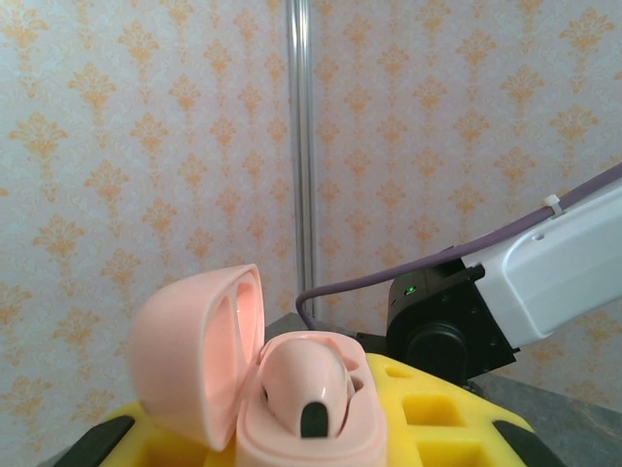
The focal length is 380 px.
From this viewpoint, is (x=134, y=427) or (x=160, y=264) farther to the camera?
(x=160, y=264)

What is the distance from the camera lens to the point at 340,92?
0.76 metres

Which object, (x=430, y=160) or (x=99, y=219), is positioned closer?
(x=99, y=219)

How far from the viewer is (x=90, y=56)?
0.48 m

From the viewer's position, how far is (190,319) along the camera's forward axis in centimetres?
5.5

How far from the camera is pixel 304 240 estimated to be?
2.838 ft

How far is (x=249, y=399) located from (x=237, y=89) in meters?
0.69

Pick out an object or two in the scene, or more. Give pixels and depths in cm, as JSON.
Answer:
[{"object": "salmon-pink charging case", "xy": [292, 409], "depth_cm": 5.6}]

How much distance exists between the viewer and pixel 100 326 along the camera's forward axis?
53.3cm

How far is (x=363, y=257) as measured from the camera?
0.81m

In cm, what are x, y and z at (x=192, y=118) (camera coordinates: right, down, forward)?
(-18.3, -18.7, 61.5)

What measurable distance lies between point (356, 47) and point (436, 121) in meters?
0.21

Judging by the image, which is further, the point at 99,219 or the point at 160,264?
the point at 160,264

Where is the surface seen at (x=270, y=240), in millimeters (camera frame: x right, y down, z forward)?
(-75, 13, 806)

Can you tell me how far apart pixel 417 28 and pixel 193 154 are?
43.7 cm

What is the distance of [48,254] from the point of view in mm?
469

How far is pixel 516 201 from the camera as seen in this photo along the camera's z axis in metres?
0.62

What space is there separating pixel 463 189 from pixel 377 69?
0.890ft
